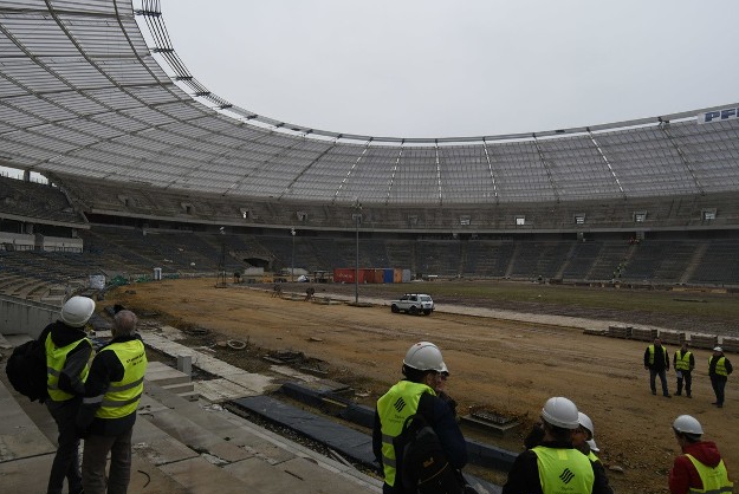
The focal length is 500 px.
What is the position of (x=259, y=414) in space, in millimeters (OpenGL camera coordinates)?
(-2103, -3172, -9445)

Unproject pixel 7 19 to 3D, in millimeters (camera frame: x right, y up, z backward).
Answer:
(-18638, 11710, -24616)

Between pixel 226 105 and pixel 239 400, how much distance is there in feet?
130

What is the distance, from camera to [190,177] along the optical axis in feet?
225

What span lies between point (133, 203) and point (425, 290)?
4424cm

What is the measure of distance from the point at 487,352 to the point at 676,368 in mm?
5990

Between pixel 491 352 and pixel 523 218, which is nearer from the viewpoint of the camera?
pixel 491 352

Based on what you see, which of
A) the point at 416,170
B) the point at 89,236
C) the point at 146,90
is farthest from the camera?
the point at 416,170

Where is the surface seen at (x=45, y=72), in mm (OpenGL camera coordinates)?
(-21033, 11304, -31199)

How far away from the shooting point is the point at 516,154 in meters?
71.8

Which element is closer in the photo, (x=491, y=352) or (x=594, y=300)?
(x=491, y=352)

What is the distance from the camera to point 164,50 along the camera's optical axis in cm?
3106

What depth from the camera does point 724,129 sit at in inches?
2282

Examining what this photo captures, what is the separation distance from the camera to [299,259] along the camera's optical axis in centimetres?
7399

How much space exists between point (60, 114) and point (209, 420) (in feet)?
136

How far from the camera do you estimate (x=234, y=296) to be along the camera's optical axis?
36.1 meters

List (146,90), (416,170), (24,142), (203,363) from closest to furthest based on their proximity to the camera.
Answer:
(203,363)
(146,90)
(24,142)
(416,170)

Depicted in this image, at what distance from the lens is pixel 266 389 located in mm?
11496

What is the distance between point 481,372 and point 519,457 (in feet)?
39.1

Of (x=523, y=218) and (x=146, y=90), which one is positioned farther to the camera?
(x=523, y=218)

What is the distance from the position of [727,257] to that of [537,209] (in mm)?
24751

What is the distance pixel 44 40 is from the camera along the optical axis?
27.2 metres

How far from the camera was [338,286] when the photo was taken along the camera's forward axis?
51643 millimetres
